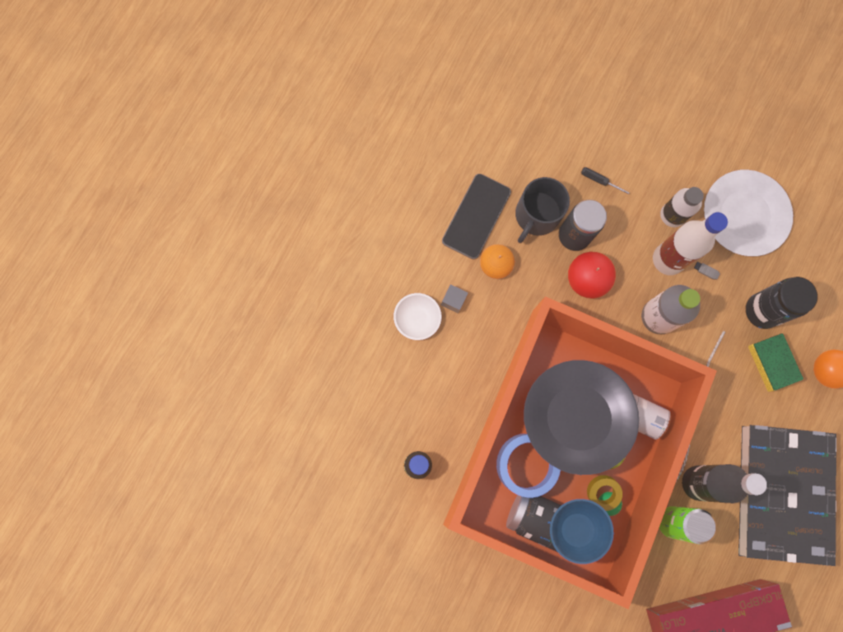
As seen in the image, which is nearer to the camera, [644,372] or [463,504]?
[463,504]

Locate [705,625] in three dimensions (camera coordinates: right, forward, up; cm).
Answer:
(44.9, 135.5, -48.8)

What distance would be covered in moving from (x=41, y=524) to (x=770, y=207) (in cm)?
137.7

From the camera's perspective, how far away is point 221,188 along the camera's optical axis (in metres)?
1.529

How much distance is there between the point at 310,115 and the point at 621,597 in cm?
97.5

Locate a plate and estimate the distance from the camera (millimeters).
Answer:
(750, 212), 1557 millimeters

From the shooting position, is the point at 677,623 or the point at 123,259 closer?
the point at 677,623

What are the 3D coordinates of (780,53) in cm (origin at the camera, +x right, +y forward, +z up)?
(67.8, 162.2, 49.5)

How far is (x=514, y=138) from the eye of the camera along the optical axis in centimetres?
156.9

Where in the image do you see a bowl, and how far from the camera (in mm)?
[581,531], 1365 mm

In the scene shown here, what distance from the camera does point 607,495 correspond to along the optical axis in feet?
4.666

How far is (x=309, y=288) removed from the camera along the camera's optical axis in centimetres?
150.2

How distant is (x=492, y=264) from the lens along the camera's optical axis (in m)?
1.470

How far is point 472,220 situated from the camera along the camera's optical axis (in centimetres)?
152.9

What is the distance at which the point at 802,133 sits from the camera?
159.4 cm

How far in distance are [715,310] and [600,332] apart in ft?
0.855

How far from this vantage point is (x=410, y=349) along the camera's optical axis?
149.0 cm

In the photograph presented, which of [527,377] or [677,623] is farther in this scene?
[527,377]

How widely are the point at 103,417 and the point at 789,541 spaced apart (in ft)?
3.817
